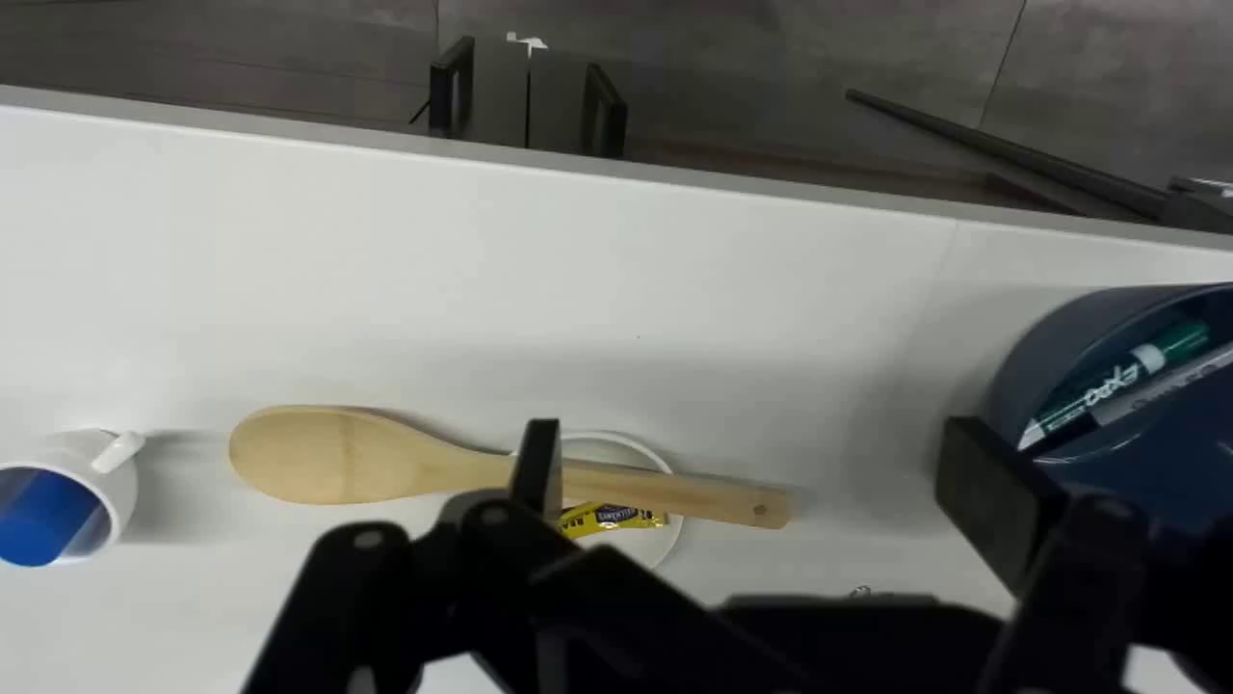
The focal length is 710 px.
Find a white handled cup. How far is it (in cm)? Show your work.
Location: (118, 487)
Edges: (73, 431), (73, 560)
Size in the image = 560 - 431 = 129 px
Physical size ~ 6.3 cm
Depth = focal length * physical size / size in the image = 710 * 6.3 / 129 = 34.7 cm
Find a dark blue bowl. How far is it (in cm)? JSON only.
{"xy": [1051, 357], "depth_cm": 36.6}
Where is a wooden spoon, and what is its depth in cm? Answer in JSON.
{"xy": [424, 468], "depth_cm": 36.6}
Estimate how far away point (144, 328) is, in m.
0.344
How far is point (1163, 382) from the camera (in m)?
0.397
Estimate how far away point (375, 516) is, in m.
0.410
